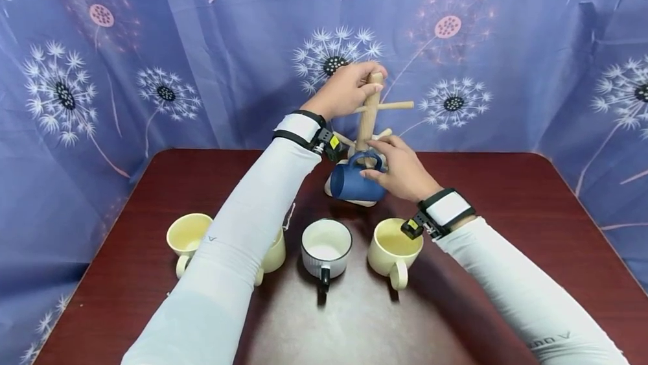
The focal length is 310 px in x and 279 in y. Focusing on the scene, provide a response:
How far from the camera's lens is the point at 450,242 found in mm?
435

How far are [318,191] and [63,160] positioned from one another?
1.497 feet

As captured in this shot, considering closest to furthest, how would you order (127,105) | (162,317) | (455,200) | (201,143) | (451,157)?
(162,317) → (455,200) → (127,105) → (201,143) → (451,157)

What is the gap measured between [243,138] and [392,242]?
1.452 ft

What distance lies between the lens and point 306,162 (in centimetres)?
40.8

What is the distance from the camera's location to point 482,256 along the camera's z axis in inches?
16.14

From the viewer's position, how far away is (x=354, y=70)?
1.454 ft

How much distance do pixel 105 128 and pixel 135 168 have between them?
0.17 meters

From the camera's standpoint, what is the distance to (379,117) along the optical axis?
0.72 m

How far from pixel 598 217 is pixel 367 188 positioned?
0.48 metres

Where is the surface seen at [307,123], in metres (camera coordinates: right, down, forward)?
(-0.021, -0.086, 0.401)

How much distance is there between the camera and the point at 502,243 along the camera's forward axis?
1.328 feet

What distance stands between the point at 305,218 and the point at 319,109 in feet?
0.95

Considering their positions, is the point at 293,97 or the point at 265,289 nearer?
the point at 265,289

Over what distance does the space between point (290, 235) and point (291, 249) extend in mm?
33

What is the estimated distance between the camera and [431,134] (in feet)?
2.44

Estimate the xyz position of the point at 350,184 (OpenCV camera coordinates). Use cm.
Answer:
(4.9, 0.5, 58.8)

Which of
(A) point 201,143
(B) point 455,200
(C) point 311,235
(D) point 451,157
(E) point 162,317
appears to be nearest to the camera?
(E) point 162,317

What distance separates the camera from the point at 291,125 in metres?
0.41

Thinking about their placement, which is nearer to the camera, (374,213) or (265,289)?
(265,289)

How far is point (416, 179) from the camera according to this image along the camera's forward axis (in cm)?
46.0

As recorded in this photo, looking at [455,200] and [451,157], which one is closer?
[455,200]

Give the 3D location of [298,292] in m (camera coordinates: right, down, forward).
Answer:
(-0.045, 0.212, 0.548)
